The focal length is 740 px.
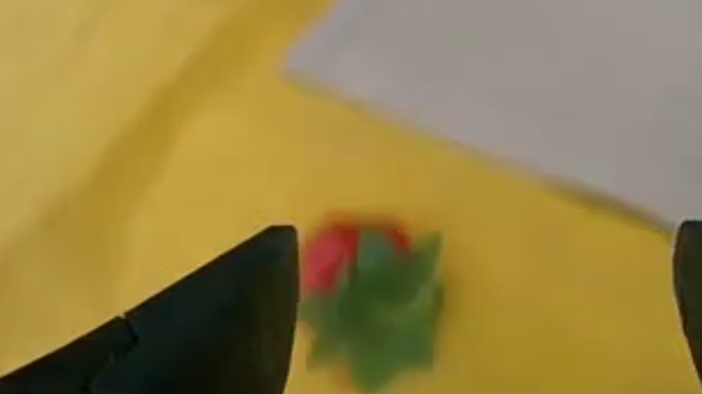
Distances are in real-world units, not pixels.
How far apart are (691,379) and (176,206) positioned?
16.2 centimetres

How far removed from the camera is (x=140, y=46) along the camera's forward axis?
26.6 centimetres

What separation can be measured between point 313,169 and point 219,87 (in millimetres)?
52

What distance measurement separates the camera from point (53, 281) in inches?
8.66

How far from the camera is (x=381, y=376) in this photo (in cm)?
17.4

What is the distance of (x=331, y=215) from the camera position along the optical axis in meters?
0.203

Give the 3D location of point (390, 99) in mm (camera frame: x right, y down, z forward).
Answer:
(12, -29, 218)

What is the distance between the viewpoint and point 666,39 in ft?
0.652

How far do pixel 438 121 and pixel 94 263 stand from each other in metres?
0.107

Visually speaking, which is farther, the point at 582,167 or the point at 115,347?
the point at 582,167

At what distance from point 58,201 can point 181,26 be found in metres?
0.076

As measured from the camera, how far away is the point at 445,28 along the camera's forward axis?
22.7 cm

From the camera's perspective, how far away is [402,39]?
0.229m

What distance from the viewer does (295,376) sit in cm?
18.2

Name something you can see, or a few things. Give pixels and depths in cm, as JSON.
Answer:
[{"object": "yellow mat", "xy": [12, 176], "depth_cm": 25.0}]

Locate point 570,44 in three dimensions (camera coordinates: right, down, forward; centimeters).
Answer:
(6.4, -4.5, 20.8)

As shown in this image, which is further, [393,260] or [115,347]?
[393,260]

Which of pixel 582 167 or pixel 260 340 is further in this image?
pixel 582 167
